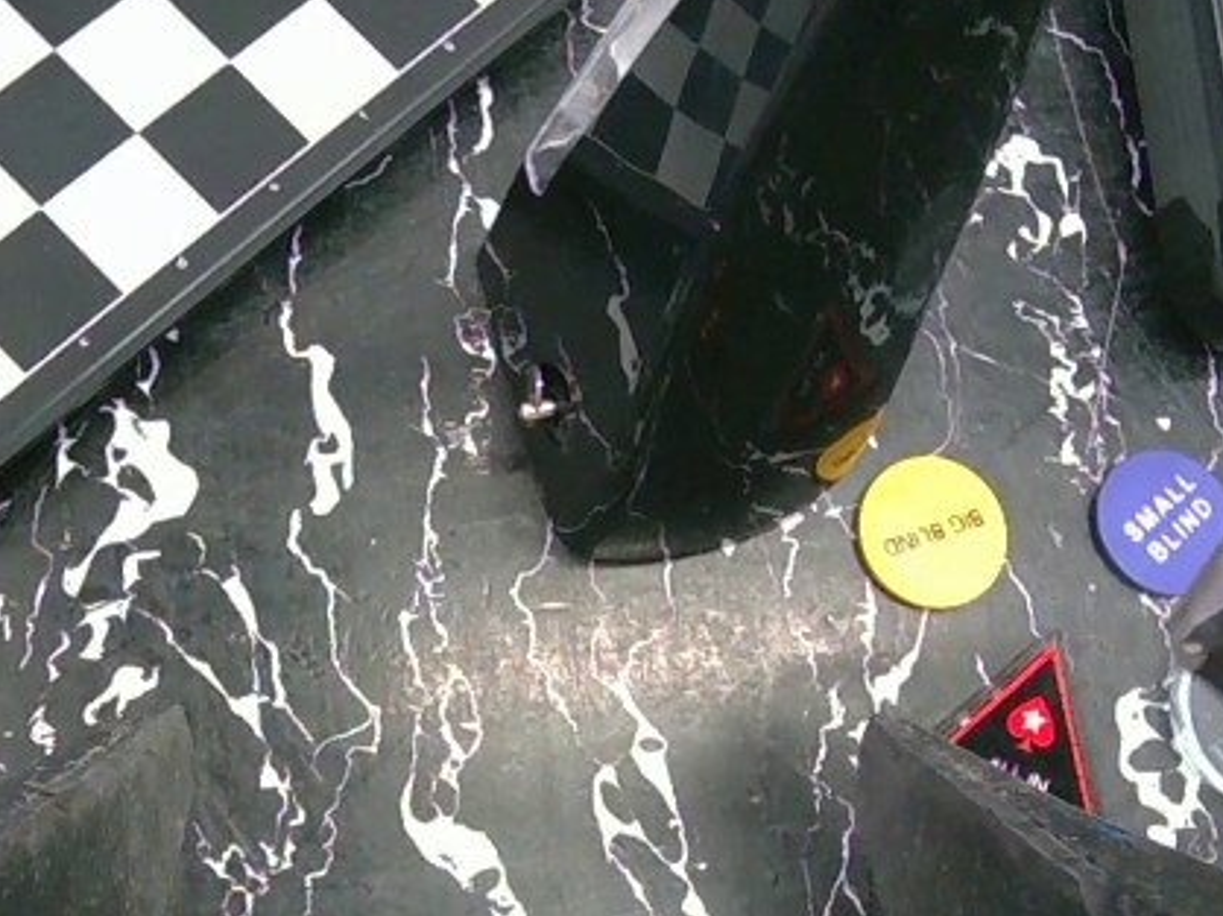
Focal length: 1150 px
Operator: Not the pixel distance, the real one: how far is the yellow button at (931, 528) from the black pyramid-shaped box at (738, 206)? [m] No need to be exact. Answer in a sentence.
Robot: Measured in 3D, the distance from the yellow button at (931, 528) to the black pyramid-shaped box at (738, 206) is 0.18 m.
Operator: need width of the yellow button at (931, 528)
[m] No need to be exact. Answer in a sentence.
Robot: The true width of the yellow button at (931, 528) is 0.05 m.
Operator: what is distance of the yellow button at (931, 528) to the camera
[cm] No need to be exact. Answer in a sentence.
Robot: In camera coordinates, the yellow button at (931, 528) has a depth of 35 cm.
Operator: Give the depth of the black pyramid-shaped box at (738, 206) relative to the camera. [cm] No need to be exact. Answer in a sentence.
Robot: In camera coordinates, the black pyramid-shaped box at (738, 206) has a depth of 20 cm.
